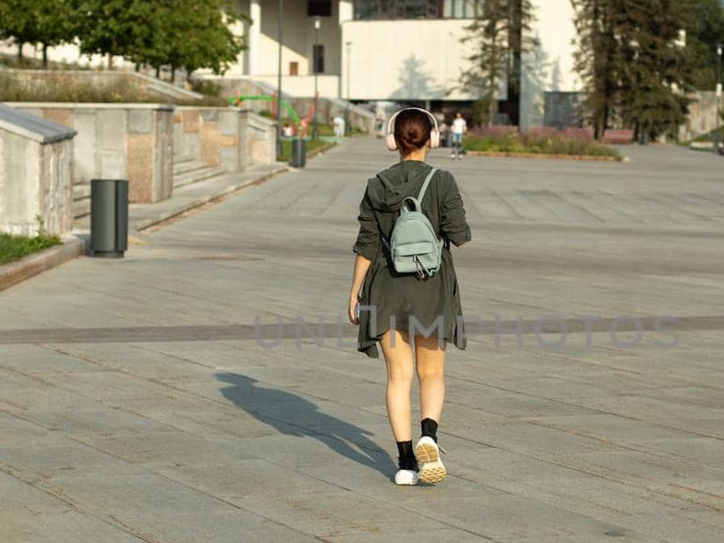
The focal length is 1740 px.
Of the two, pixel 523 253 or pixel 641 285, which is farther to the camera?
pixel 523 253

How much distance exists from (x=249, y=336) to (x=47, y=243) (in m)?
7.08

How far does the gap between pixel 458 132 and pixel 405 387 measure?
54.4 meters

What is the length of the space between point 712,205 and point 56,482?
30487mm

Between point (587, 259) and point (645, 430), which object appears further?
point (587, 259)

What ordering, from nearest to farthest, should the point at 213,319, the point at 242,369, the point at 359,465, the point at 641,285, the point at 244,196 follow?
the point at 359,465
the point at 242,369
the point at 213,319
the point at 641,285
the point at 244,196

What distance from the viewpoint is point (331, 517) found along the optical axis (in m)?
7.85

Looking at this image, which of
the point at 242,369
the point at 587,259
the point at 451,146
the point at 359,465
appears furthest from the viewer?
the point at 451,146

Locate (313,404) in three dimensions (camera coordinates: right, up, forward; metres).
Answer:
(-0.30, -0.83, 11.00)

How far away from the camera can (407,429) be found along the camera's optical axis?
8.46m

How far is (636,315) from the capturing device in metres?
16.2

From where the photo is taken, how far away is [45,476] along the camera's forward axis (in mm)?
8624

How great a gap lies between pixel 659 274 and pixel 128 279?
6.38 meters

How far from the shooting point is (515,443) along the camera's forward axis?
383 inches

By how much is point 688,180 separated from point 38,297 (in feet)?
116

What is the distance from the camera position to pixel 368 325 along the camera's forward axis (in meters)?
8.45

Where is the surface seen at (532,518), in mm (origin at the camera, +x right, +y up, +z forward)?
(770, -1119, 7843)

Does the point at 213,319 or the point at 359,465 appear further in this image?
the point at 213,319

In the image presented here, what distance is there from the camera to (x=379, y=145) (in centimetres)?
7668

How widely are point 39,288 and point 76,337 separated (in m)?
3.84

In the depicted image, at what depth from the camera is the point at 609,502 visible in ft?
26.8

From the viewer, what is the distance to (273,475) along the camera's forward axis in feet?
28.8

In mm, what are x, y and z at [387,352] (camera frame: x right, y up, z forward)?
(123, -392, 8468)
